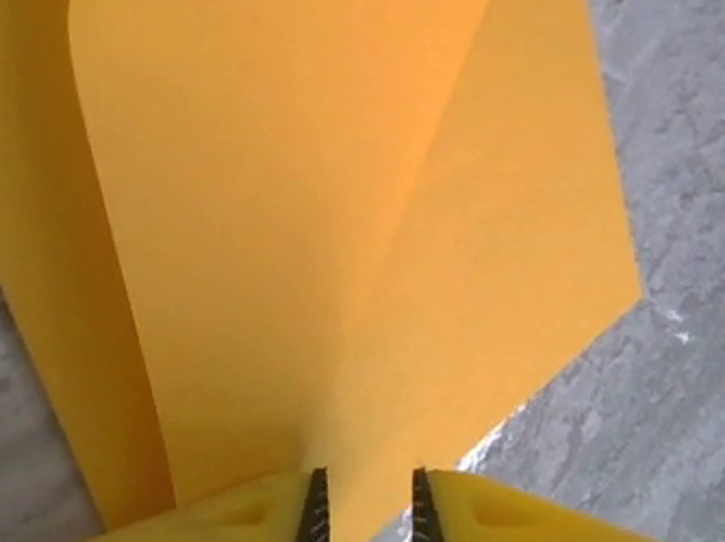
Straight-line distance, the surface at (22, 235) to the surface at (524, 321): 72 mm.
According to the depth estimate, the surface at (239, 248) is 88 mm from the camera.
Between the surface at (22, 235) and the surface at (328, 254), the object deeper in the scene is the surface at (328, 254).
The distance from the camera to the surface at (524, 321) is 123 mm.
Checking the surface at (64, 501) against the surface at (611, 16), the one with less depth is the surface at (64, 501).
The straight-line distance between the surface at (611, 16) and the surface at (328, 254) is 68 mm.
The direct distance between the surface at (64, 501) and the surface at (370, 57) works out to 56 mm.
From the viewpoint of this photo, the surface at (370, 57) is 95 mm away.
